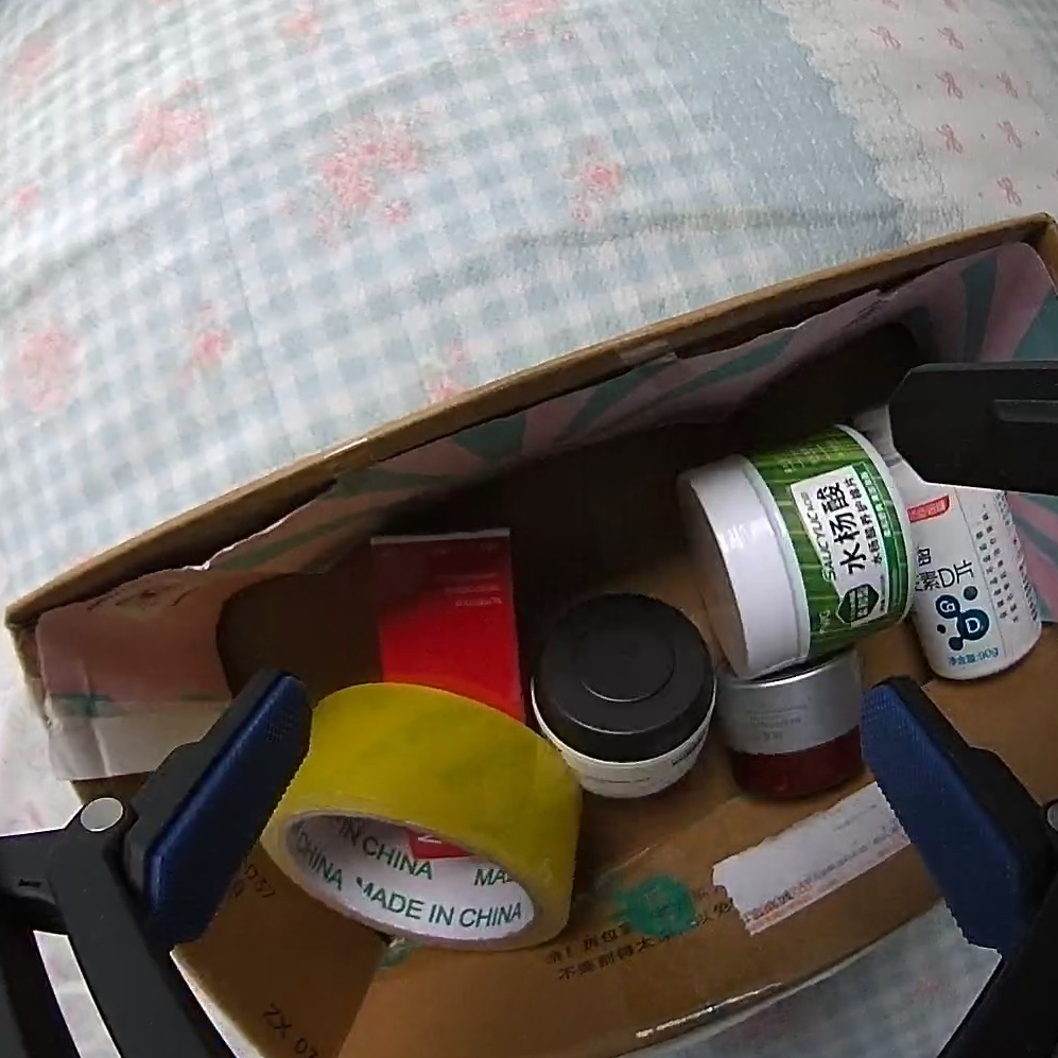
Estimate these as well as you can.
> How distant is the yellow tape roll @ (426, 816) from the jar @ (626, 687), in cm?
7 centimetres
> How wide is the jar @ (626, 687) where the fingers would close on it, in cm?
5 centimetres
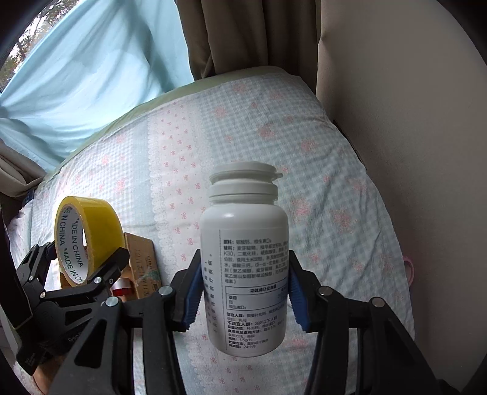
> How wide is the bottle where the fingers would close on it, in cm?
4 centimetres
